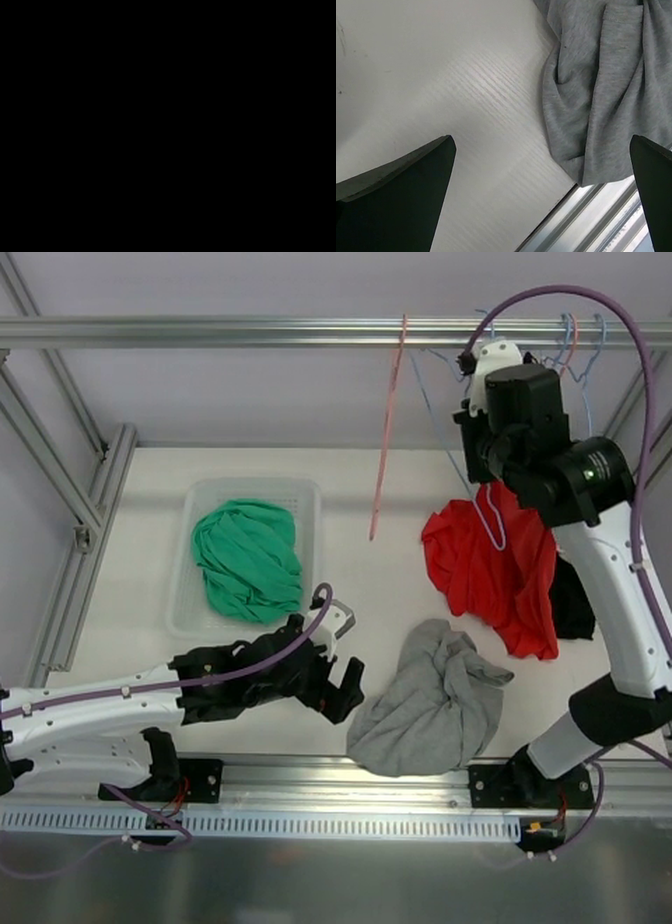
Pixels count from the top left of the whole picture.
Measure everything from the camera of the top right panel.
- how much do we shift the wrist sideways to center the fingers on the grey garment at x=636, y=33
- Right by 3.3 inches
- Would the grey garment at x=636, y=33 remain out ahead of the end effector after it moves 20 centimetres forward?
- No
